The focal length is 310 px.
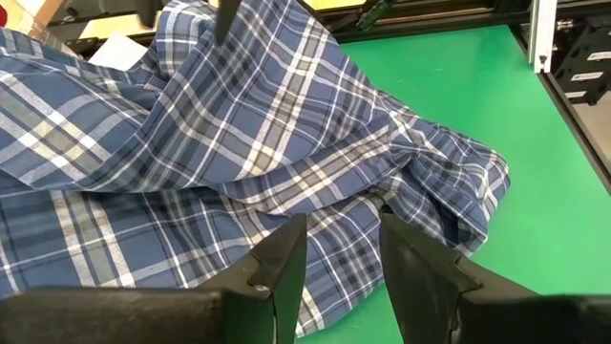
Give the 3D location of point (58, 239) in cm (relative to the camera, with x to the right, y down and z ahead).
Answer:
(-13.7, 3.5, 16.8)

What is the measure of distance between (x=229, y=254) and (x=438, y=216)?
7.22 inches

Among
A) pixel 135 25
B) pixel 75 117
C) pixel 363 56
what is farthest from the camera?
pixel 135 25

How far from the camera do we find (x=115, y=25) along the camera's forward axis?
1.880 feet

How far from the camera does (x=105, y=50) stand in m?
0.49

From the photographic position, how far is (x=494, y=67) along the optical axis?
41.4 centimetres

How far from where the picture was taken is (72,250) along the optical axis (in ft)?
0.56

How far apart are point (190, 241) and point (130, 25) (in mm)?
538

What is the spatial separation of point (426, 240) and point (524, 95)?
403 mm

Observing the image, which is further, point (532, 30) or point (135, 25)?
point (135, 25)

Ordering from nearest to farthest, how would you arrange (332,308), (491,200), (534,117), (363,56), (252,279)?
(252,279)
(332,308)
(491,200)
(534,117)
(363,56)

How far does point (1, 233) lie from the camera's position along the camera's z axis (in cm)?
15.4

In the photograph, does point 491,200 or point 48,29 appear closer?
point 491,200

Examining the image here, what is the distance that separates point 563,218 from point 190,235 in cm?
34.1

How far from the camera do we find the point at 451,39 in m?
0.45

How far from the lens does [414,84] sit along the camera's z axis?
0.41 meters

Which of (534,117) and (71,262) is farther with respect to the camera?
(534,117)

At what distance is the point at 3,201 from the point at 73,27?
0.60 metres

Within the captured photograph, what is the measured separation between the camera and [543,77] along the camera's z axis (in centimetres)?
39.6

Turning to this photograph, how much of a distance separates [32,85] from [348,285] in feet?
0.78

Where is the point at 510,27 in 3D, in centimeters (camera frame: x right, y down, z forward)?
(29.9, -21.8, 45.2)

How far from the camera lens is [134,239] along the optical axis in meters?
0.19

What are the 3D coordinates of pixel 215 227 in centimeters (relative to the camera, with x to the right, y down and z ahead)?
(-7.0, 4.0, 23.2)
